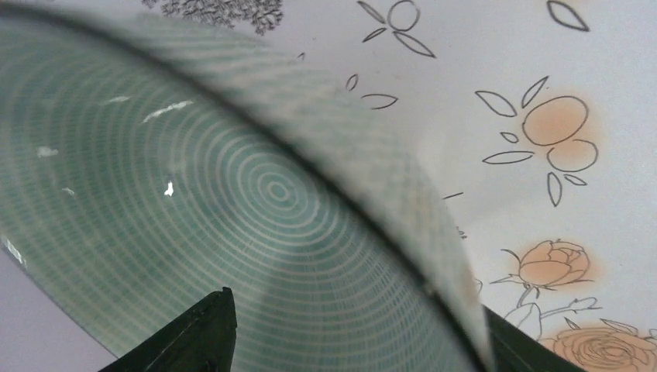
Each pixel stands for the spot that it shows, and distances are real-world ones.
Q1. Next, the distance between the spot at pixel [631, 198] and the spot at pixel [617, 138].
A1. 0.6 inches

Q2. Next, the distance between the spot at pixel [287, 140] and the spot at pixel [200, 46].
A2. 1.4 inches

Q3. Next, the distance between the spot at pixel [184, 318] and the spot at pixel [383, 173].
A3. 2.3 inches

Q4. Say the depth of the spot at pixel [200, 46].
A4. 3.7 inches

Q5. How much distance separates the camera from the spot at pixel [617, 138]?
A5. 2.9 inches

Q6. distance camera the spot at pixel [184, 318]
A6. 2.8 inches

Q7. Checking: how far is the spot at pixel [383, 173] from my camera right now?
A7. 3.6 inches

Q8. please estimate depth for the spot at pixel [287, 140]
A8. 3.7 inches

